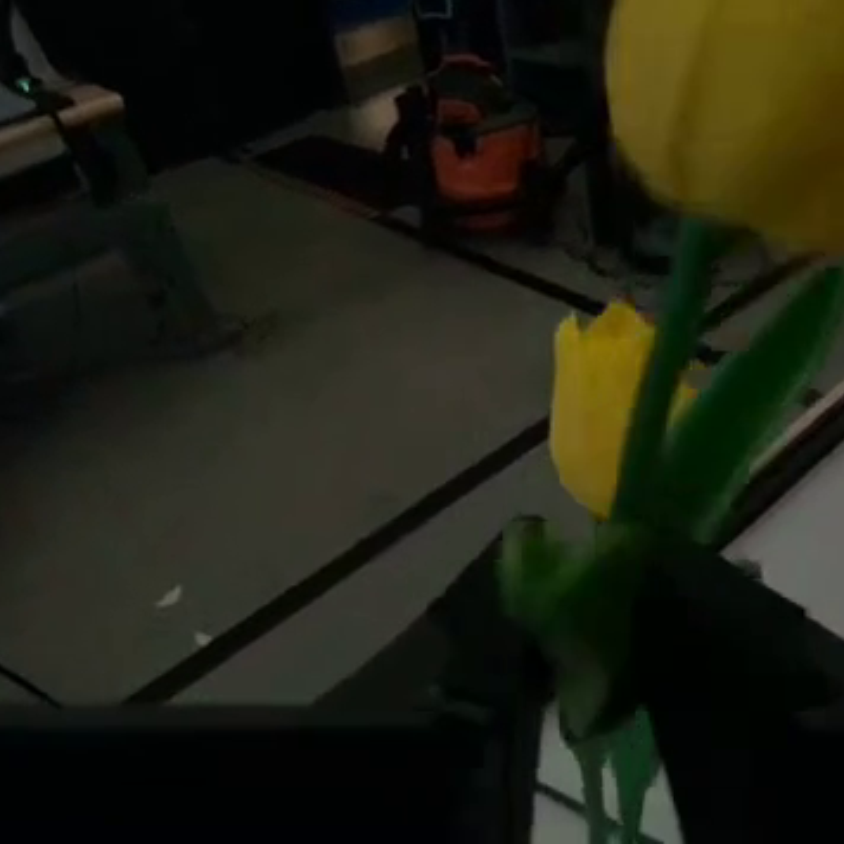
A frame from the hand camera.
the tulip stem seen at (655,456) fingertip range (cm): 1.9
